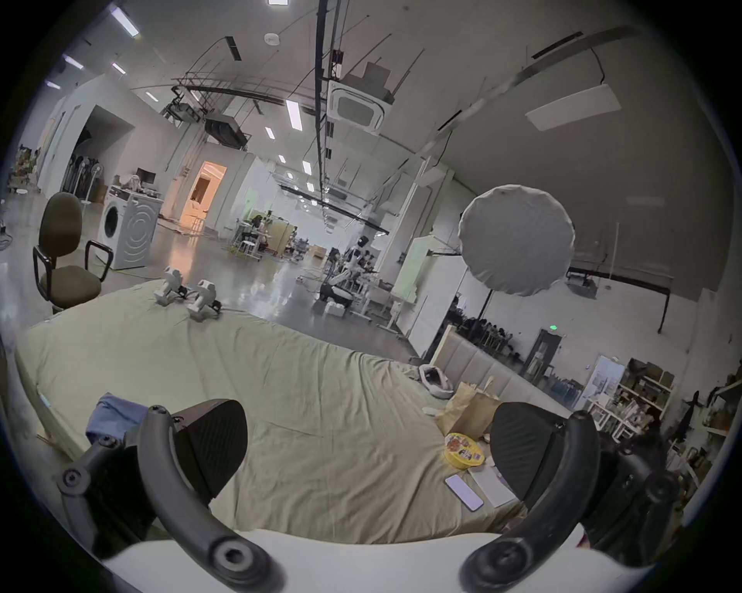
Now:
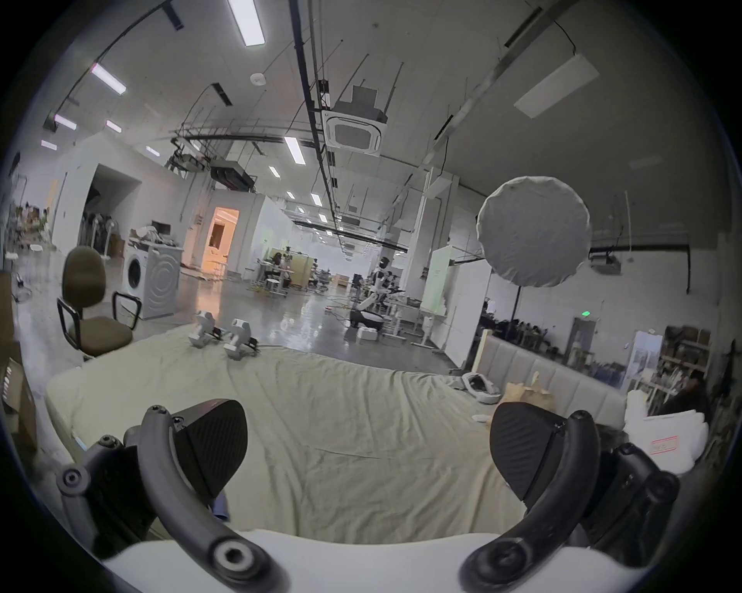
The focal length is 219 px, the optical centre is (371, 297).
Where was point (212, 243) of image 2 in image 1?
[194, 197]
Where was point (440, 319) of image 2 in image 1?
[409, 305]
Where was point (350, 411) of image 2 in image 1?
[302, 387]
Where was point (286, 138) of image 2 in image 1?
[288, 101]
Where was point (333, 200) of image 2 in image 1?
[324, 171]
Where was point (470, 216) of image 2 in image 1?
[456, 211]
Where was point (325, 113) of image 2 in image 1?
[333, 83]
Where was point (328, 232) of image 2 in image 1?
[313, 201]
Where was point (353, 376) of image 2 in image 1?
[312, 351]
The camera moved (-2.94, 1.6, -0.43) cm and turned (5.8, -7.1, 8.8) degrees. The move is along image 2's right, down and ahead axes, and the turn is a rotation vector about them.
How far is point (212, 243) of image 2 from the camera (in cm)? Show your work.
In image 1: (194, 197)
Lens distortion: too large to triangulate
Depth ~ 618.5 cm
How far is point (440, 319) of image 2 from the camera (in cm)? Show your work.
In image 1: (409, 305)
Lens distortion: small
Without the rotation = (409, 305) rotated by (-5.8, 7.1, -8.8) degrees = (441, 320)
Disparity in x = 441 - 440 = 1 px, too small to triangulate
Depth ~ 451.3 cm
